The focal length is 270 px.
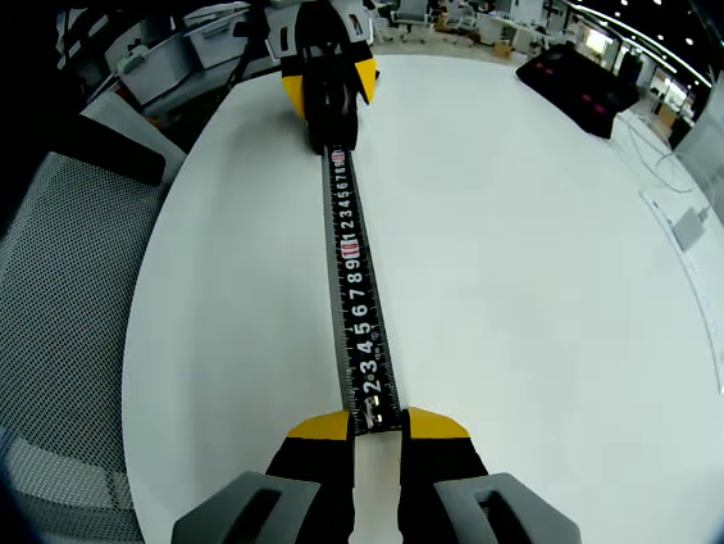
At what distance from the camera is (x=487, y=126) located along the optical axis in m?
0.239

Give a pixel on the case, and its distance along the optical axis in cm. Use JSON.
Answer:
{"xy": [331, 93], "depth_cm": 20.3}

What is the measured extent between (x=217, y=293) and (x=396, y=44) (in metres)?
3.494

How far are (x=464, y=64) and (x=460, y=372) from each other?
1.719 ft

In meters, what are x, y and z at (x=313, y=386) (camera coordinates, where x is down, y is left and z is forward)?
(0.061, 0.027, 0.134)

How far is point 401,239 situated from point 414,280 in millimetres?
31

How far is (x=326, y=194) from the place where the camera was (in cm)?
20.1

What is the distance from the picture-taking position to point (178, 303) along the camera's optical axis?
6.58 inches

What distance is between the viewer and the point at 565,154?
0.713ft

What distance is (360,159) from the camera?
221 millimetres

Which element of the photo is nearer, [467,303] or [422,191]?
[467,303]

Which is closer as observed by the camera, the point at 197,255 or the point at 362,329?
the point at 362,329

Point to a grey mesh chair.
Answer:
(55, 322)

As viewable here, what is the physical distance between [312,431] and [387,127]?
260 mm

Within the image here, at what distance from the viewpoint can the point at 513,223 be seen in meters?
0.174

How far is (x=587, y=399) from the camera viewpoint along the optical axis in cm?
11.0

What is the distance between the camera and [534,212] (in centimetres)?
17.9

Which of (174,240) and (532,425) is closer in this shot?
(532,425)

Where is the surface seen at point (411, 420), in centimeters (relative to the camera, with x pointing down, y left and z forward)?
(5.4, -1.8, 8.7)
